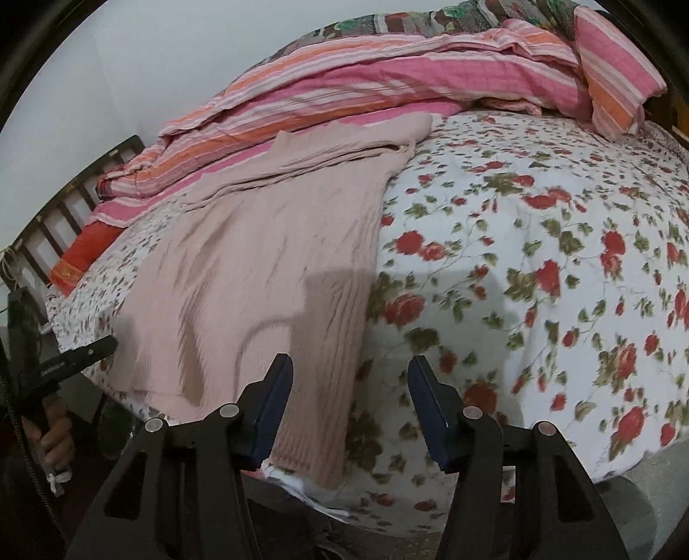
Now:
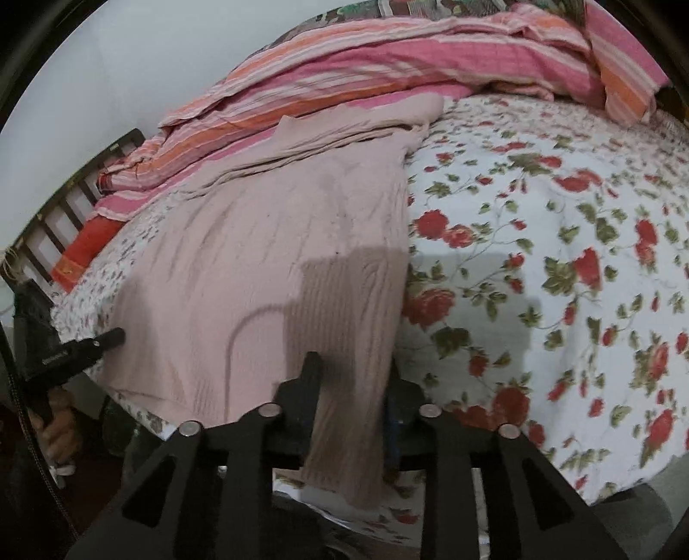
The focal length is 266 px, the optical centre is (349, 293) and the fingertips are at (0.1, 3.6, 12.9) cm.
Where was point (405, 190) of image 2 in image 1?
[386, 211]
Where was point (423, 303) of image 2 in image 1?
[398, 306]
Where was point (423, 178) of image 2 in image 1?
[404, 199]
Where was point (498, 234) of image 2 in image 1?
[467, 249]
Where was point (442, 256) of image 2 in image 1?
[416, 267]
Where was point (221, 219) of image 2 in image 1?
[221, 232]
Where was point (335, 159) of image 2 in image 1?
[326, 177]
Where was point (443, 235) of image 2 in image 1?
[419, 251]
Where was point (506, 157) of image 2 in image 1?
[482, 177]
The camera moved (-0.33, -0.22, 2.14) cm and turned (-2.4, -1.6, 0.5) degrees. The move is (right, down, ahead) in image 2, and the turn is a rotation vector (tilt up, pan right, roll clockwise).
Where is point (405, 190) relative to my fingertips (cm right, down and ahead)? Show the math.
Match in image 1: (386, 211)
Lens distortion: too large to triangulate
Estimated depth ≈ 14.7 cm
Right of the camera ≈ 3.3 cm
Down from the camera ≈ -6.1 cm
From the fingertips = (right, down, depth) - fingertips = (3.3, -6.1, 14.7) - (0.1, 3.6, 12.9) = (3.2, -9.7, 1.8) cm
Between the fingers? no
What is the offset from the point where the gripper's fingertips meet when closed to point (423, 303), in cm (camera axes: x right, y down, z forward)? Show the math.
Match in image 1: (398, 306)
Lens distortion: too large to triangulate
Estimated depth ≈ 11.4 cm
Right of the camera = (x - centre x) × depth / focal length = (423 - 349) × 11.4 / 266 = 3.2 cm
Down from the camera = (y - centre y) × depth / focal length = (303 - 293) × 11.4 / 266 = 0.4 cm
From the fingertips = (right, down, depth) - fingertips = (3.2, 0.4, 11.4) - (0.1, 3.6, 12.9) = (3.1, -3.2, -1.5) cm
Between the fingers? no
